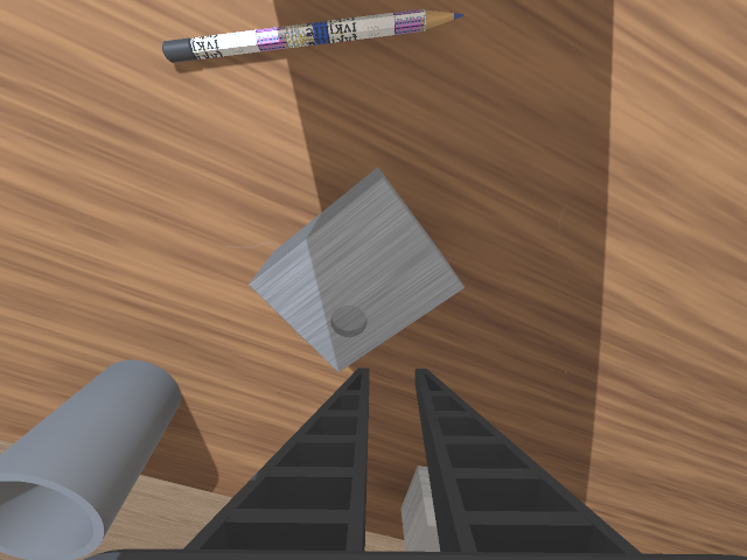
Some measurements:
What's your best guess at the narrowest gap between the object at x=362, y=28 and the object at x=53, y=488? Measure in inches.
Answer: 5.9 in
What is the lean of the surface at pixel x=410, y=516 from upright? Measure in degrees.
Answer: 0 degrees
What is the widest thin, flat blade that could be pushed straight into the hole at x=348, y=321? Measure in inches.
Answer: 0.6 in
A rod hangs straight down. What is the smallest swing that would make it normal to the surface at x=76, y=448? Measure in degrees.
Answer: 87 degrees
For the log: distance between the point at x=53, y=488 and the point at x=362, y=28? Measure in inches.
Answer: 8.1 in
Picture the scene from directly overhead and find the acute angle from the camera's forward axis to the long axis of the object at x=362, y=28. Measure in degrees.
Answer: 88 degrees
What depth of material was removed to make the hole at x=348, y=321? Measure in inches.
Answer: 0.2 in
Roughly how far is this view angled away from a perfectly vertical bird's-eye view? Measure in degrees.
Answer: 23 degrees
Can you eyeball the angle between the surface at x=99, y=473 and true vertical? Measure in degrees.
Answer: 3 degrees
